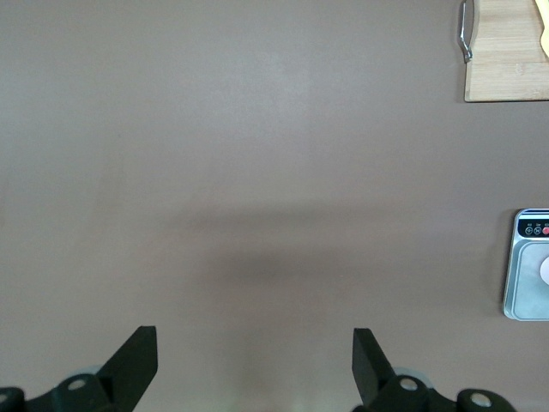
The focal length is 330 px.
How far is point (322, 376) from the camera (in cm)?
64.2
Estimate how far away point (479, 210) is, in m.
0.571
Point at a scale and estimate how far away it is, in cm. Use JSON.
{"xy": [527, 287], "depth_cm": 56.7}
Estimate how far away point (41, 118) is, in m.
0.548
